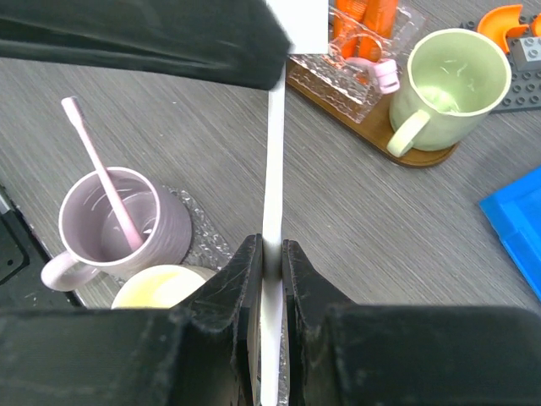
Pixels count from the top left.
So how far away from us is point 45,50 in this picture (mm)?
72 mm
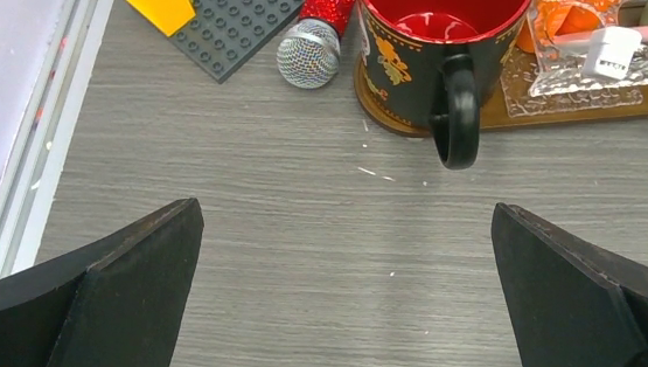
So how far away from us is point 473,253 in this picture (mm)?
362 mm
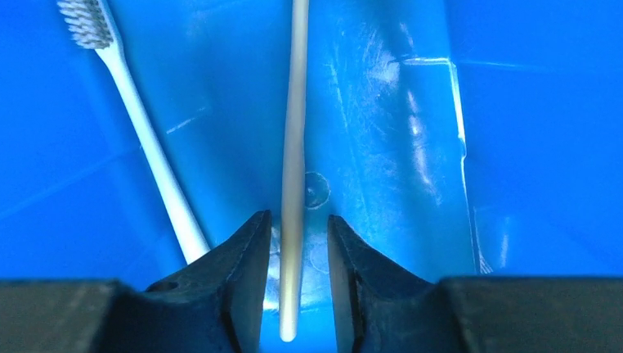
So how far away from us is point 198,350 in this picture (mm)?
56 mm
